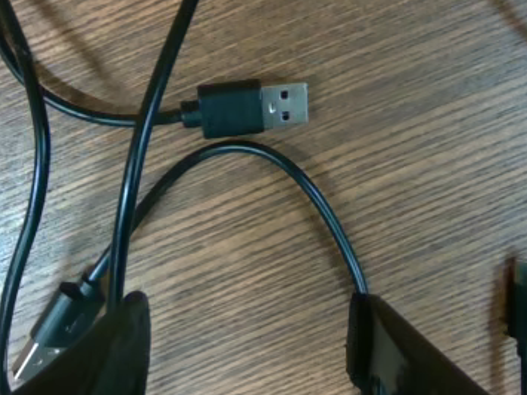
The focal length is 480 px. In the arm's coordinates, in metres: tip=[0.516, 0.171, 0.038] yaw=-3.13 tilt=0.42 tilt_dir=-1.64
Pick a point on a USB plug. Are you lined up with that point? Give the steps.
USB plug: at (239, 109)
Spot straight below the gripper: (250, 258)
Gap right in the image ≈ -0.004 m
Gap up in the image ≈ 0.043 m
Image right, in the arm's axes = (cos(yaw), sin(yaw)) = (cos(-3.13), sin(-3.13)) = (-1.000, -0.012)
Image up, in the arm's axes = (-sin(yaw), cos(yaw)) = (0.012, -1.000)
Move = gap right × image right + gap up × image up = -0.004 × (-1.000, -0.012) + 0.043 × (0.012, -1.000) = (0.005, -0.043) m
Goal = tip + move = (0.516, 0.171) + (0.005, -0.043) = (0.521, 0.128) m
Length of the move = √(0.005² + (-0.043)²) = 0.043 m
Lined up (within 0.02 m)? 0.043 ≥ 0.02, so no
